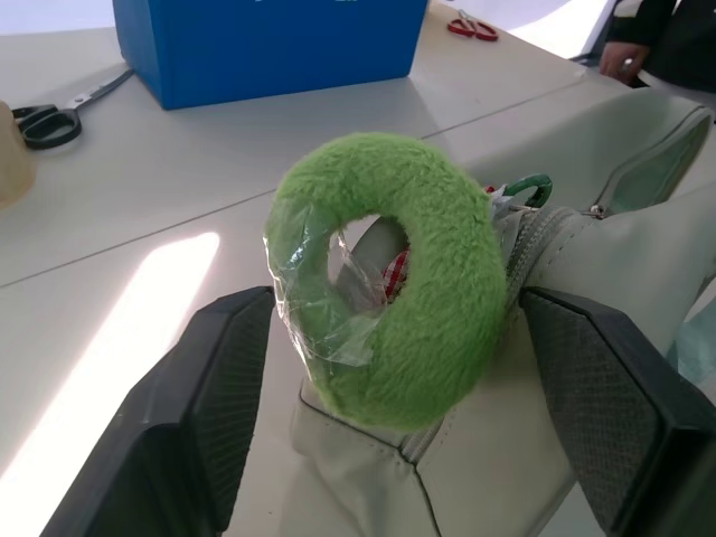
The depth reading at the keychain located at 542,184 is 14.3 cm.
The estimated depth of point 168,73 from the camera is 37.1 cm.
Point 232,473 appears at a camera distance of 7.2 cm.
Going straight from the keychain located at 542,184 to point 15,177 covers 32.3 cm.
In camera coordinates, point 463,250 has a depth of 9.3 cm.
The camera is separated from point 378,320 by 9.8 cm.
